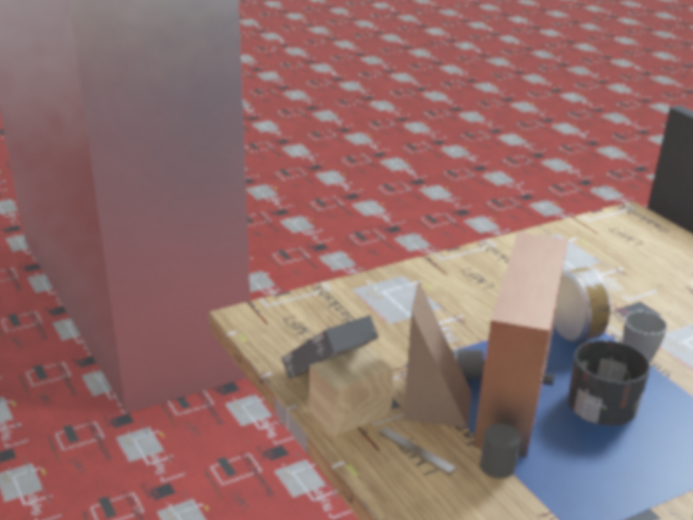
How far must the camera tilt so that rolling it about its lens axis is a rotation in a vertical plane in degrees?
29
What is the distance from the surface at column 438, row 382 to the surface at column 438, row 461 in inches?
3
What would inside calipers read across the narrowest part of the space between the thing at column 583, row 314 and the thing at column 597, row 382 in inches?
2
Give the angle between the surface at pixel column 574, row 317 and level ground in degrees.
90
